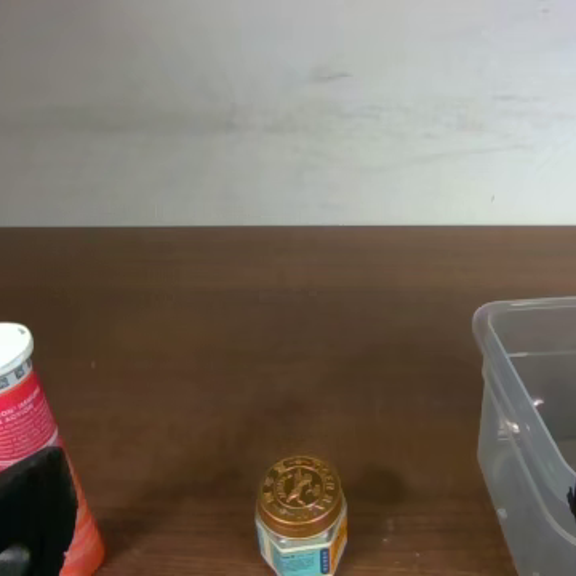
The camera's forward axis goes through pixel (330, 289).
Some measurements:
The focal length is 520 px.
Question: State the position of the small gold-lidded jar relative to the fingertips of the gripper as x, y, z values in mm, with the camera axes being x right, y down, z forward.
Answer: (-12, 64, 142)

